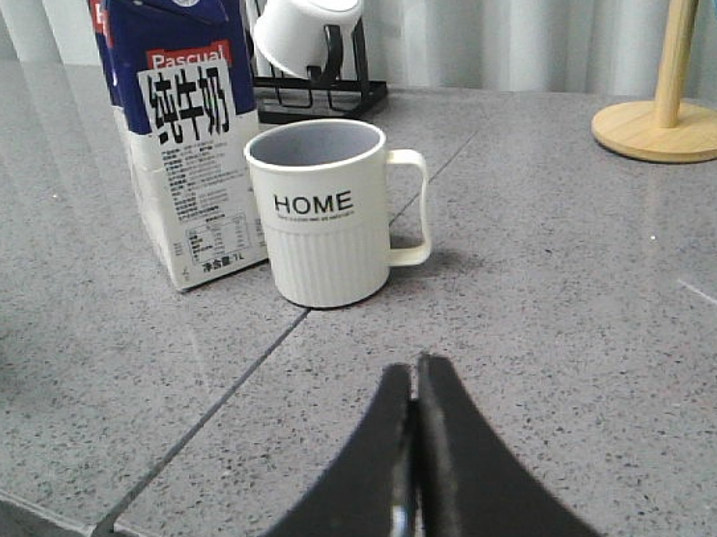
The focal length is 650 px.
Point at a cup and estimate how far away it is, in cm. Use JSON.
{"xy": [316, 169], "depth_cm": 35.1}
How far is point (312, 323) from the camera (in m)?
0.388
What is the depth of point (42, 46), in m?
1.074
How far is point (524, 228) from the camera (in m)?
0.477
